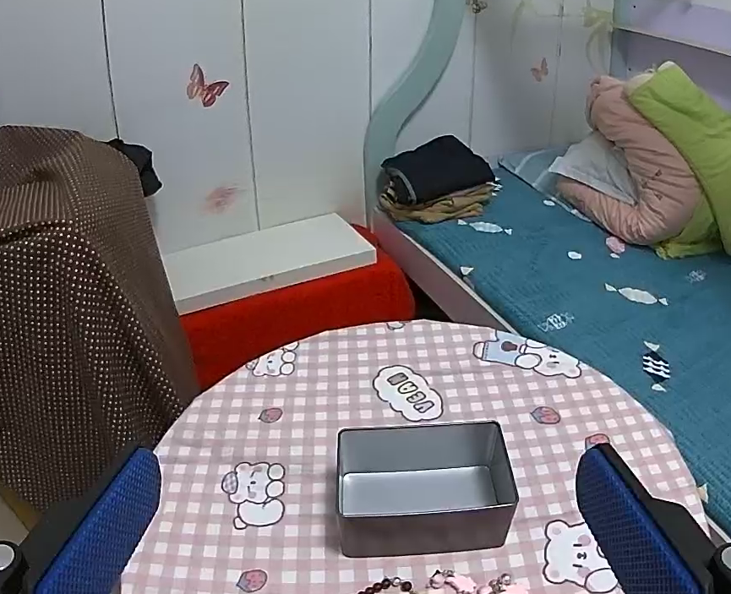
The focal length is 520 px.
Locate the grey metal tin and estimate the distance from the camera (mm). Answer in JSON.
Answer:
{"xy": [424, 489], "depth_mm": 460}

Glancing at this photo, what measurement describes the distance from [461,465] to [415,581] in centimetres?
13.0

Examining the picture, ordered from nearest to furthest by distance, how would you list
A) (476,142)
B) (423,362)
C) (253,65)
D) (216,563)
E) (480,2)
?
(216,563) → (423,362) → (253,65) → (480,2) → (476,142)

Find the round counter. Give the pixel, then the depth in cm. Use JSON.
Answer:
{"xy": [282, 399], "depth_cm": 57.1}

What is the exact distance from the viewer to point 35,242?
674 mm

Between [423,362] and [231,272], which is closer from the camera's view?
[423,362]

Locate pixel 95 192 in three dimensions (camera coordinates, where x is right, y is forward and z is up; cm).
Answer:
(-48.5, 83.0, 18.9)

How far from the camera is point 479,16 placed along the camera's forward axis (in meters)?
1.568

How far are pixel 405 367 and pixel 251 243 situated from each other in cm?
107.4

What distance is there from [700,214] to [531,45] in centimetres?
89.4

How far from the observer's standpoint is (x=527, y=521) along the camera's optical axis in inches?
16.60

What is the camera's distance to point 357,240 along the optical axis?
1558 millimetres

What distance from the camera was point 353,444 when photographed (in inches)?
17.84

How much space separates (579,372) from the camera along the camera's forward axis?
0.584 metres

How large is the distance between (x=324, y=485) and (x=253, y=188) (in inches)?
49.57

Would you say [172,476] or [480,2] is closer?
[172,476]

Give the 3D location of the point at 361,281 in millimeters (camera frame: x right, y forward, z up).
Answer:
(-12, 1479, 44)

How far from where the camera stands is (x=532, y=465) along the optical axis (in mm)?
477

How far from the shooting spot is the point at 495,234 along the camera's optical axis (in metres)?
1.484
